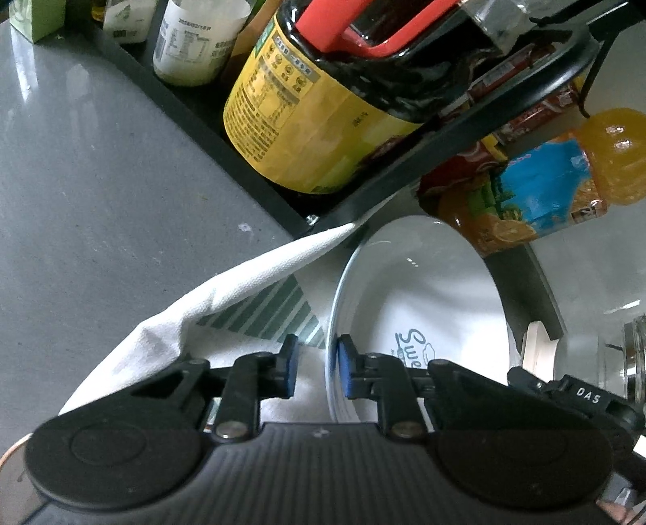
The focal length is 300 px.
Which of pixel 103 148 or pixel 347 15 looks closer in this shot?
pixel 347 15

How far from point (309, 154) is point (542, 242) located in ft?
1.066

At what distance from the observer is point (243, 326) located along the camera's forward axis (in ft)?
0.497

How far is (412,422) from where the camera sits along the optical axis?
0.061 meters

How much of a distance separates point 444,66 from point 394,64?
2.2cm

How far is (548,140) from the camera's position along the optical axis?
0.176 m

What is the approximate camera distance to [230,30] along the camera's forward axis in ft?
0.431

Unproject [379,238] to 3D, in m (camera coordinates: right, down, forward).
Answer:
(0.037, -0.019, 0.181)

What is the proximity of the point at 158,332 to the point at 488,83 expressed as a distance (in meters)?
0.278

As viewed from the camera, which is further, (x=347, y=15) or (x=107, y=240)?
(x=107, y=240)

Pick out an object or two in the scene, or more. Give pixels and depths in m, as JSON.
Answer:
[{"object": "grey counter", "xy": [101, 194], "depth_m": 0.130}, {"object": "large yellow-labelled jug", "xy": [315, 117], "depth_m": 0.117}, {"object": "black shelf rack", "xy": [363, 194], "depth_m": 0.133}, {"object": "patterned cloth", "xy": [259, 311], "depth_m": 0.158}, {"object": "white plate", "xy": [424, 299], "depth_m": 0.228}]

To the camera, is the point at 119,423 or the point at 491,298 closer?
the point at 119,423

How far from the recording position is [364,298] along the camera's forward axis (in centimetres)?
19.4

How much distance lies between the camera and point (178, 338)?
0.121 metres

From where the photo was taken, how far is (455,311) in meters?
0.240

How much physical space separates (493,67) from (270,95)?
0.191 m

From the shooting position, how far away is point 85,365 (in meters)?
0.107

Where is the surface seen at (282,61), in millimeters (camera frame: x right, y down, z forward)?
(-15, -86, 103)
